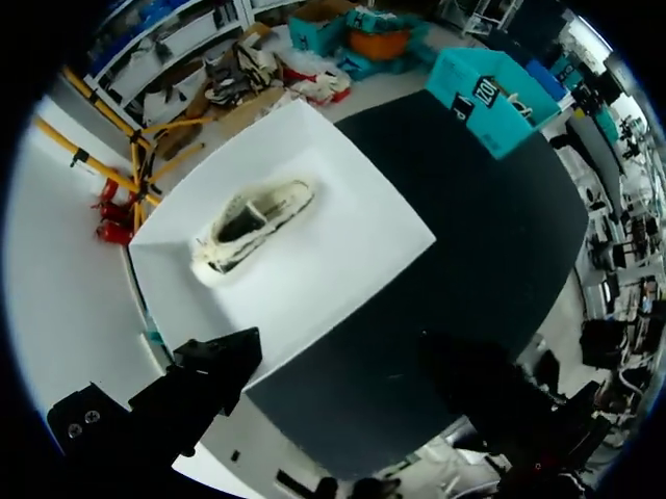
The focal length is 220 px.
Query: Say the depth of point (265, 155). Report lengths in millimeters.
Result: Approximately 345 mm.
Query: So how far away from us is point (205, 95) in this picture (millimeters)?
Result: Estimated at 1019 mm.
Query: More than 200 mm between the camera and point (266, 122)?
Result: yes
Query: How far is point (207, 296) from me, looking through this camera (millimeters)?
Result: 362 mm, roughly.
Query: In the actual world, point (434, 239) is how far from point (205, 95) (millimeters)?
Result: approx 1717 mm
